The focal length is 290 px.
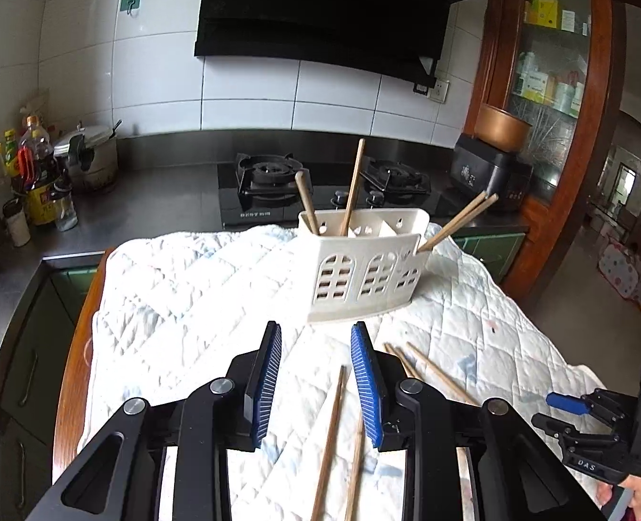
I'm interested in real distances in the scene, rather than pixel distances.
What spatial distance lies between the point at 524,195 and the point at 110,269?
1.314m

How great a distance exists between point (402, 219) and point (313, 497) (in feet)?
1.244

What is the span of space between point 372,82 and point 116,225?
3.275 feet

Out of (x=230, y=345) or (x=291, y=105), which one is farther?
(x=291, y=105)

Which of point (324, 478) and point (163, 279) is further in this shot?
point (163, 279)

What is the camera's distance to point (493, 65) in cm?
96.0

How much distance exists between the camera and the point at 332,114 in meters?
1.014

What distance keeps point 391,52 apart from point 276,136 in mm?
541

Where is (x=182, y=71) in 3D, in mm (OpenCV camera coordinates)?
(-454, -621, 740)

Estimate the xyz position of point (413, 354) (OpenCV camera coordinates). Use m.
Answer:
(0.129, 0.131, 0.380)

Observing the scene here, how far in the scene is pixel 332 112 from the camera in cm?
101.0

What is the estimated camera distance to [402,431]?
0.066 metres

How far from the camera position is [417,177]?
0.945 metres

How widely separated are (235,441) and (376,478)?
255mm

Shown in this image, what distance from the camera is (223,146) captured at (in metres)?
0.932

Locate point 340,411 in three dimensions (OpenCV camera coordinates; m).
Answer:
(0.023, 0.170, 0.299)

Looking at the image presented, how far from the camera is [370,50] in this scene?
32.78 inches

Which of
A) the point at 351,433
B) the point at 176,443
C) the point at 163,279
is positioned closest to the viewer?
the point at 176,443

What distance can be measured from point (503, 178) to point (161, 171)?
117.5cm

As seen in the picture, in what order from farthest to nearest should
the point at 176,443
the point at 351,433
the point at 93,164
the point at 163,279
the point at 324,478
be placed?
1. the point at 93,164
2. the point at 163,279
3. the point at 351,433
4. the point at 324,478
5. the point at 176,443

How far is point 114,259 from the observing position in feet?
1.442

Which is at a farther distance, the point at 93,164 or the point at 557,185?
the point at 557,185

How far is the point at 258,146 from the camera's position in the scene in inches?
38.46
